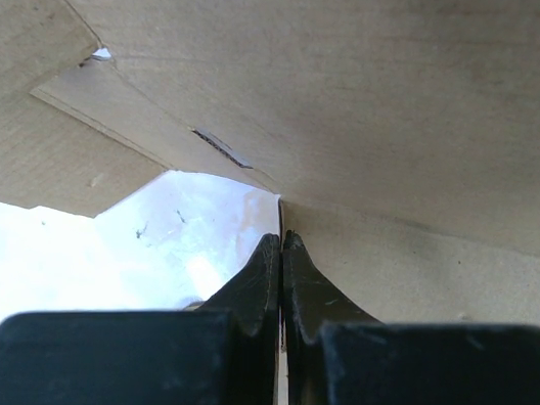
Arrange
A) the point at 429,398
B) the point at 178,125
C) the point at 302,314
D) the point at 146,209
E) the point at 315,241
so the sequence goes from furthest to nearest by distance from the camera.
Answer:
the point at 146,209
the point at 315,241
the point at 178,125
the point at 302,314
the point at 429,398

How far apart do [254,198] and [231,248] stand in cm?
2.5

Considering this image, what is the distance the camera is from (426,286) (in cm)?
15.5

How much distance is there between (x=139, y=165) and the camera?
0.549 feet

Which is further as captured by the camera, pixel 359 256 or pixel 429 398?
pixel 359 256

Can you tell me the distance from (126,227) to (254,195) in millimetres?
67

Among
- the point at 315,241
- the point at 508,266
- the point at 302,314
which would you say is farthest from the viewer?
the point at 315,241

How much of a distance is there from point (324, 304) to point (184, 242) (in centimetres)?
11.6

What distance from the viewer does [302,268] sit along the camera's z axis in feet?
0.348

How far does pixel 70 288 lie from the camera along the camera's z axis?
20.4 centimetres

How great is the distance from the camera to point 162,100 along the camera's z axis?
9.7cm

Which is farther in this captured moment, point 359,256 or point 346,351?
point 359,256

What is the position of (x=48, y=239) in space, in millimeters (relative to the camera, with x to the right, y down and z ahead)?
(-112, 19, 205)

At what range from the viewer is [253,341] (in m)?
0.044

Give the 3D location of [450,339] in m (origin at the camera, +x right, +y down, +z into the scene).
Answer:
(0.015, 0.011, 0.032)

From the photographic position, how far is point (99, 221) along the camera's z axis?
0.196m

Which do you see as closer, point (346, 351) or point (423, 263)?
point (346, 351)

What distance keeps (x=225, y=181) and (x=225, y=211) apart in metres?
0.013

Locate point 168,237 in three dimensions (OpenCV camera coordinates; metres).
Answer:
(-0.047, 0.016, 0.188)

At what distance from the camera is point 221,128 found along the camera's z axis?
0.105 meters

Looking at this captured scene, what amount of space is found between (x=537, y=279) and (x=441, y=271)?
0.032 meters

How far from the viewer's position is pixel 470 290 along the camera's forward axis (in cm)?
15.0
